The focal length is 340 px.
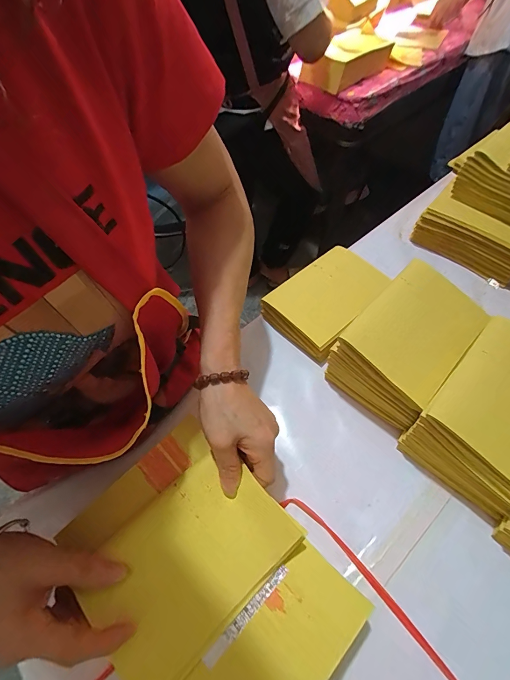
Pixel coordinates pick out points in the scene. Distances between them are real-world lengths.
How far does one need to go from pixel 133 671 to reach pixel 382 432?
0.319m

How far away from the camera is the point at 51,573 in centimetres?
23.9

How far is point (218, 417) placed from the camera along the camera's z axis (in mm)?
288

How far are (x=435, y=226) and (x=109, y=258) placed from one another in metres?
0.511

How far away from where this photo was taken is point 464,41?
49.27 inches

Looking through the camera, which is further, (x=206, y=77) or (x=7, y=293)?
(x=206, y=77)

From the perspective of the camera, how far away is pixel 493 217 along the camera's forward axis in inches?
20.20

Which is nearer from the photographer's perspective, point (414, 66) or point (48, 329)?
point (48, 329)

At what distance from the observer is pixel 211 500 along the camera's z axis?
0.994 feet

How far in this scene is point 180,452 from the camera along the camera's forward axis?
33.9 centimetres

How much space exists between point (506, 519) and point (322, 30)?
3.258 feet

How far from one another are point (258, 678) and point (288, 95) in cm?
122.9

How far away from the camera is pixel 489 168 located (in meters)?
0.477

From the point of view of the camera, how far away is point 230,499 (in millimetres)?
306

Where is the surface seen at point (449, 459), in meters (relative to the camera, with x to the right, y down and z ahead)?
(0.195, 0.120, 0.343)

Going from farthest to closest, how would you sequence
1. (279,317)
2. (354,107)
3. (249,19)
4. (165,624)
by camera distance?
1. (354,107)
2. (249,19)
3. (279,317)
4. (165,624)

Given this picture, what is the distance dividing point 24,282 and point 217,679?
0.304 metres

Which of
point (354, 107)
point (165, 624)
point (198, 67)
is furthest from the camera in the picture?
point (354, 107)

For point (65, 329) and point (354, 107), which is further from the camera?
point (354, 107)

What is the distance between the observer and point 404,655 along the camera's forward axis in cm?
30.3

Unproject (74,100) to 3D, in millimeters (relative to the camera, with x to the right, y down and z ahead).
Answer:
(-92, -123, 175)

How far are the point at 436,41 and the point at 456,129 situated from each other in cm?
31.4

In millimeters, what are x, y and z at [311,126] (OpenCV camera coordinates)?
(196, -745, 1190)
